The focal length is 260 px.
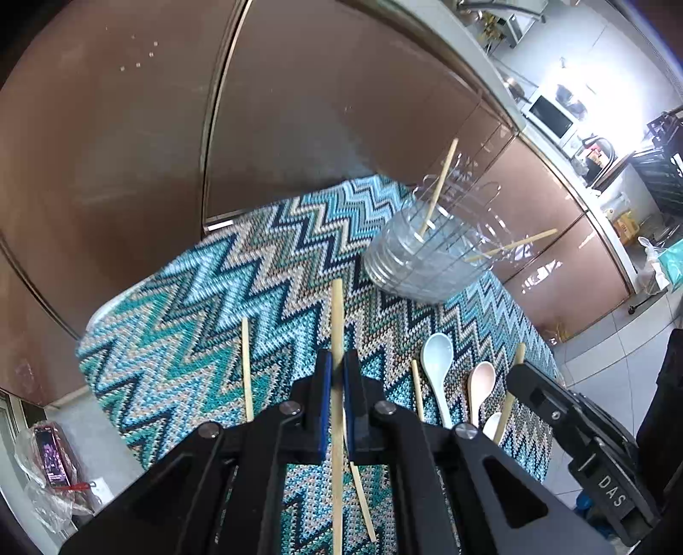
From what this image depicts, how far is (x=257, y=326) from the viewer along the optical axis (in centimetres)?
22.8

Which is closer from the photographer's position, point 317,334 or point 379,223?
point 317,334

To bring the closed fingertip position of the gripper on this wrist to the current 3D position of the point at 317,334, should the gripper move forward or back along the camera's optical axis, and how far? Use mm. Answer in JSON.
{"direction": "forward", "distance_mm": 119}

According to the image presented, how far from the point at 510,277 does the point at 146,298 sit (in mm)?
1336

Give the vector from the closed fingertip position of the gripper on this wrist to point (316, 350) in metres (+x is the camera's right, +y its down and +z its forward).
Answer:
(-0.020, 0.024, 0.110)

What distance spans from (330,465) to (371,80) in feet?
1.392

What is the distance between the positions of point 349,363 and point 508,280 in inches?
50.27

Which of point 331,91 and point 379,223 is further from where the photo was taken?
point 379,223

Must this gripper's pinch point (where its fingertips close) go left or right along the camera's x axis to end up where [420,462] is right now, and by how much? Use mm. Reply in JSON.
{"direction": "right", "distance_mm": 22}

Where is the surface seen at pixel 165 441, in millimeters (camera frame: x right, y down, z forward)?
(-132, 118, 142)

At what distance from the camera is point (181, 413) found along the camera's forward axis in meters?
0.160

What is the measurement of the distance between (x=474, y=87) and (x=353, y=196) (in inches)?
14.84

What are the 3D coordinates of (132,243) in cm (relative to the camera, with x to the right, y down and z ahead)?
(-24.6, -5.3, 24.0)

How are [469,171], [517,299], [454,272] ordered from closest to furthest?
[454,272] → [469,171] → [517,299]

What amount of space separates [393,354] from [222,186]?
10.96 inches

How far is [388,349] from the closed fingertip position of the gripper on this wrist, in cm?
15.7

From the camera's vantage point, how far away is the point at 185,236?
0.301 m

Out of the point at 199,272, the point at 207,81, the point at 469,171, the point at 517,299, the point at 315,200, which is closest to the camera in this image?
the point at 207,81

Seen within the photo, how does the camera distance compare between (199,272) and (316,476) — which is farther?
(199,272)

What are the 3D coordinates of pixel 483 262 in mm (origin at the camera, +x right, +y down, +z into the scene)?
(168, -28, 267)

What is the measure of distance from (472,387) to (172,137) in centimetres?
42.5

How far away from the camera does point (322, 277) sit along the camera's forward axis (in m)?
0.290

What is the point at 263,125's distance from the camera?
240 millimetres

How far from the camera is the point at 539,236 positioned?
0.762 ft

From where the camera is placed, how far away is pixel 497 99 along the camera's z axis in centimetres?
45.2

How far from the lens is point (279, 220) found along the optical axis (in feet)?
0.999

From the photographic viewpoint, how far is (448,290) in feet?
1.018
